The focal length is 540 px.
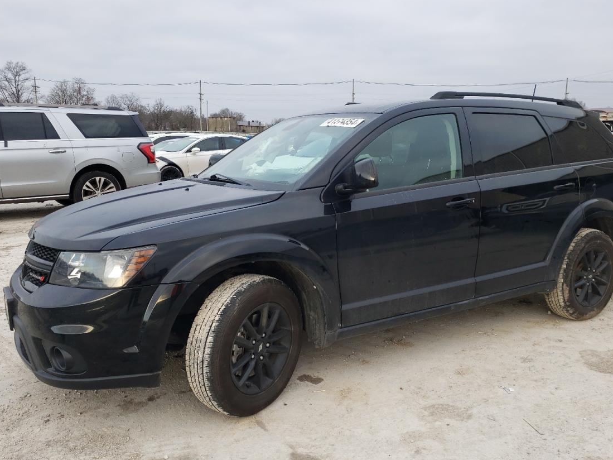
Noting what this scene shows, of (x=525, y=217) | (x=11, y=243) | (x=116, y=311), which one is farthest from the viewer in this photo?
(x=11, y=243)

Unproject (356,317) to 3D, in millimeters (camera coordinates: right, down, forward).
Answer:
(299, 529, 3268)

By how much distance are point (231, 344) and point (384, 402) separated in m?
1.01

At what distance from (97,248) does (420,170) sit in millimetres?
2019

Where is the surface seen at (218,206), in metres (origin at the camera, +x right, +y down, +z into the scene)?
(-0.48, -0.13, 2.96)

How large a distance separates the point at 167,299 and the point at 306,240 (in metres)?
0.83

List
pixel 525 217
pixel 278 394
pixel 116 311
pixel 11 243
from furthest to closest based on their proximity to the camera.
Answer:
pixel 11 243 → pixel 525 217 → pixel 278 394 → pixel 116 311

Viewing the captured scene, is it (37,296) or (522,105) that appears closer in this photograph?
(37,296)

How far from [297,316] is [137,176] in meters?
7.16

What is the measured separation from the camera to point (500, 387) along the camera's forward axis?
3.33 m

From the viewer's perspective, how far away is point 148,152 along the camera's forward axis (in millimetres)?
9677

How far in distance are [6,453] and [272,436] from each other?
130cm

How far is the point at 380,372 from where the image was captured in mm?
3545

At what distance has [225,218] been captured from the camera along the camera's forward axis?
9.42 ft

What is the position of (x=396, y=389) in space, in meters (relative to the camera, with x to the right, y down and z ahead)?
(0.55, 0.98, 3.31)

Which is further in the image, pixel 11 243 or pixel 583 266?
pixel 11 243

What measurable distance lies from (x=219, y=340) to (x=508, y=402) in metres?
1.73

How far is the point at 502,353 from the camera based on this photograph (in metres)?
3.85

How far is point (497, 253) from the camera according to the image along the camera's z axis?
3793 millimetres

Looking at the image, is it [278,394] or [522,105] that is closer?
[278,394]

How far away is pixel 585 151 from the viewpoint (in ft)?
14.4

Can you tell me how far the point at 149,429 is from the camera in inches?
115

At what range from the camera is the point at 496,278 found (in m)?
3.83
